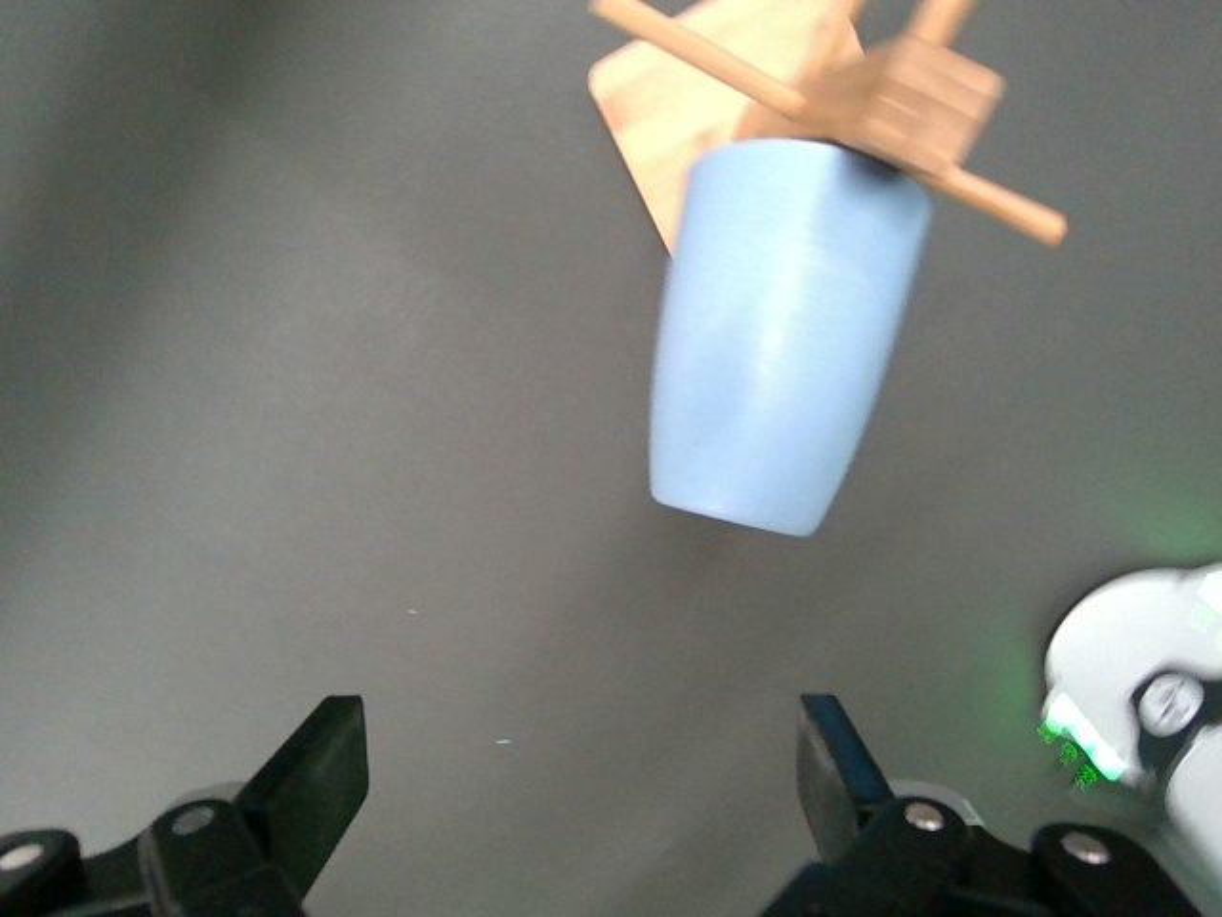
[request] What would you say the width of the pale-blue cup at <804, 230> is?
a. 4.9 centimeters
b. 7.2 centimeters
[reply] b. 7.2 centimeters
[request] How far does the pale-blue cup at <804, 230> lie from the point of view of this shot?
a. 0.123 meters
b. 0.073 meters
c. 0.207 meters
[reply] c. 0.207 meters
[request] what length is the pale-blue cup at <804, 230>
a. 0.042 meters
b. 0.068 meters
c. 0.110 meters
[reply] c. 0.110 meters
